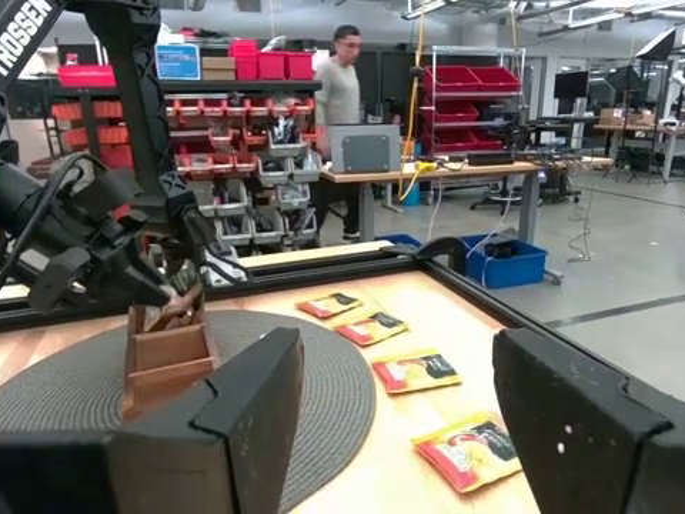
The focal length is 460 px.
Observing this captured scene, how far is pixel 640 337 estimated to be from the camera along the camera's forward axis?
2.07 metres

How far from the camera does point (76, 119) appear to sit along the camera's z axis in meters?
2.30

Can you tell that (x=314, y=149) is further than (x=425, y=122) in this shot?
No

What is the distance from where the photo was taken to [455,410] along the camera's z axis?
40.7 cm

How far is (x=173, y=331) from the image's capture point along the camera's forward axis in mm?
473

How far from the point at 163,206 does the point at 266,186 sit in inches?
63.66

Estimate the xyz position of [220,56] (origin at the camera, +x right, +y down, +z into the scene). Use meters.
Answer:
(-0.556, -0.917, 2.115)

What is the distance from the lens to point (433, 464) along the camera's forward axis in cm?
34.7

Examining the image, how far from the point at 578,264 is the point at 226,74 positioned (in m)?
2.42

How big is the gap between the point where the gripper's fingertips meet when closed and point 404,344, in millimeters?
425

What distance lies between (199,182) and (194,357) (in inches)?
71.00

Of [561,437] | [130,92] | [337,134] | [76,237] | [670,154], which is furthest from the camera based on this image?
[670,154]

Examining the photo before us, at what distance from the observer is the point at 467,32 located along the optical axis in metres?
4.86

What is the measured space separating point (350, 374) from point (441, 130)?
3.13 m

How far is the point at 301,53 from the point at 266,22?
117.54 inches

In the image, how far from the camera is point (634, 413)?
0.06 m

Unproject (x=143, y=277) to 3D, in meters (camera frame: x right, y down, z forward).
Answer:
(-0.195, 0.020, 0.456)

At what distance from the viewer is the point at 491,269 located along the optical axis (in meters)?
2.57

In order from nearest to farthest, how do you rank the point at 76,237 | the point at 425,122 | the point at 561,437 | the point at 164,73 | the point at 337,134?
1. the point at 561,437
2. the point at 76,237
3. the point at 164,73
4. the point at 337,134
5. the point at 425,122

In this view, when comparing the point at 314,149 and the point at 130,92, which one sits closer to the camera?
the point at 130,92

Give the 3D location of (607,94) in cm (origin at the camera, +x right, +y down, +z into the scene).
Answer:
(268.2, -164.0, 457.4)

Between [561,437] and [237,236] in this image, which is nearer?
[561,437]

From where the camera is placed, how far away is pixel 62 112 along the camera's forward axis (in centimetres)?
229.0

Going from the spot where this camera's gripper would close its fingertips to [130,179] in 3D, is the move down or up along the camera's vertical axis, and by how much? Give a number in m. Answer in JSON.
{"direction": "up", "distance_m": 0.094}

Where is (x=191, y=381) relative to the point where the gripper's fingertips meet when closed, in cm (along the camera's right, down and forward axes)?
(-14.7, 9.2, 30.3)

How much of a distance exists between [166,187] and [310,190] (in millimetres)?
1662

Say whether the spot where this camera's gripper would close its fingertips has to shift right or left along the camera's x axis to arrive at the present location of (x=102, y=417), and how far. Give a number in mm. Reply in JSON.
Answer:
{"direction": "left", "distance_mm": 227}
